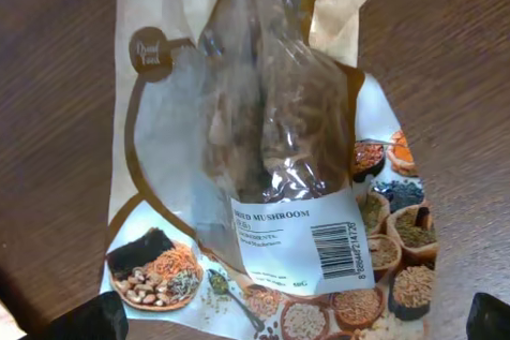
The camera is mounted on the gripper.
To face the mushroom bag at <279, 205> head-on, the hand should translate 0.6 centimetres to the left and 1.7 centimetres up.
